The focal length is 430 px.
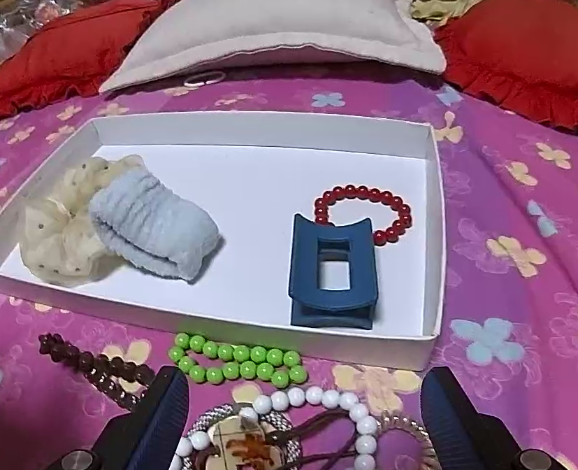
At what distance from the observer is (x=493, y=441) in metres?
0.07

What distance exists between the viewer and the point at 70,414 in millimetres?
209

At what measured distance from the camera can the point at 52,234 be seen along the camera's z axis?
27.7 cm

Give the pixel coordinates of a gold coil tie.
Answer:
(407,458)

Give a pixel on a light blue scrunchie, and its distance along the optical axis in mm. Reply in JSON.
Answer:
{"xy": [155, 231], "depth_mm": 263}

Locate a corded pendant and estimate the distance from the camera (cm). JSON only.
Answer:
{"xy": [239, 451], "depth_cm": 18.0}

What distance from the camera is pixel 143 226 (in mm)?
263

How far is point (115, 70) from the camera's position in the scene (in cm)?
53.2

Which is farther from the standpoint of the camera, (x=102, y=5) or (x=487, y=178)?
(x=102, y=5)

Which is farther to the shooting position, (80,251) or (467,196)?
(467,196)

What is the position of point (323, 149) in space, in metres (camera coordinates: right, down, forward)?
(0.030, -0.075, 0.373)

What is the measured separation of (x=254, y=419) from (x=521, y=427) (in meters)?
0.14

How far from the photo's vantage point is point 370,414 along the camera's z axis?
0.20 meters

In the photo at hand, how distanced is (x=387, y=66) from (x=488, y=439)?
1.660 feet

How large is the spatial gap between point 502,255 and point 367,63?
1.146 feet

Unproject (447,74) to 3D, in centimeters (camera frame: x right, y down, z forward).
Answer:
(18.7, -19.4, 46.6)

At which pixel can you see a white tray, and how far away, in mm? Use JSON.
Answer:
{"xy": [239, 157], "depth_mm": 376}

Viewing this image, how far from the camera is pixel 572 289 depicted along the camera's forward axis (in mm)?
238

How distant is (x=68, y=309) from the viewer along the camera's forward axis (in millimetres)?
264

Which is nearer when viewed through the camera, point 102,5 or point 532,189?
point 532,189

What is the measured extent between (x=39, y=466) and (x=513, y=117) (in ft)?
1.68

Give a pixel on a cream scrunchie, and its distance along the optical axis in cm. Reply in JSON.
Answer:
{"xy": [61, 227], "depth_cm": 28.2}

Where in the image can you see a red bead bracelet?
[365,203]
